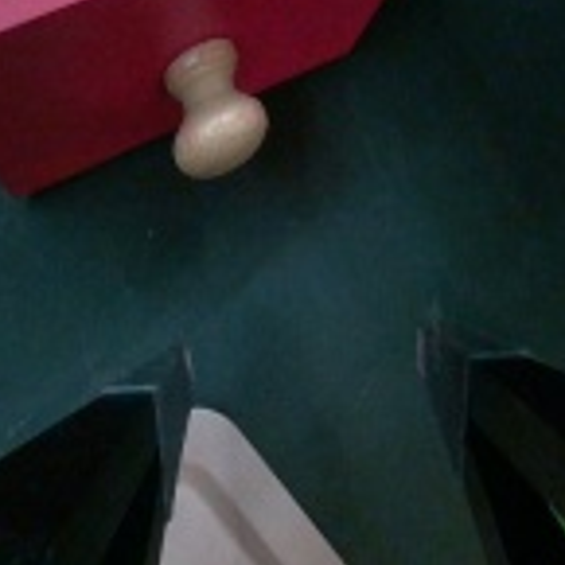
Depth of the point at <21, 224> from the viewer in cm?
21.1 centimeters.
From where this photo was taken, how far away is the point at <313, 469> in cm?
22.0 centimeters.
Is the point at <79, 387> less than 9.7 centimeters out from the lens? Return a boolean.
False
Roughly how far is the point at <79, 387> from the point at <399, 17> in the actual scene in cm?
15.9 centimeters.
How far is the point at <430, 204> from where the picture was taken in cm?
23.5 centimeters.
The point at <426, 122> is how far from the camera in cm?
23.7 centimeters.
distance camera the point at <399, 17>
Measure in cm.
23.9 centimeters.
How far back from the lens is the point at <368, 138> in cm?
23.3 centimeters.
